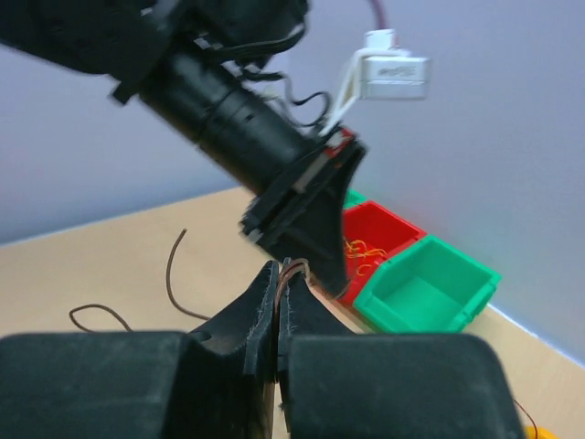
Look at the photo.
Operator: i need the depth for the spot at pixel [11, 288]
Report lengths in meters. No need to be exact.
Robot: Estimated at 0.46 m.
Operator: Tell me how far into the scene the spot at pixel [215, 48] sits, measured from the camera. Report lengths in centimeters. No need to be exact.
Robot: Roughly 22 cm from the viewpoint.
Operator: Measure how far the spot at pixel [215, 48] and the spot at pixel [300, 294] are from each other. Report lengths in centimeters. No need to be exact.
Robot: That's roughly 18 cm.
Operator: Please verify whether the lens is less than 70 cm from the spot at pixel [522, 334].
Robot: yes
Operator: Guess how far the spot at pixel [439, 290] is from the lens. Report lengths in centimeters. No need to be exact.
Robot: I'd estimate 58 cm.
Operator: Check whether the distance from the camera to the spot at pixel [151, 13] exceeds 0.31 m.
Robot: no
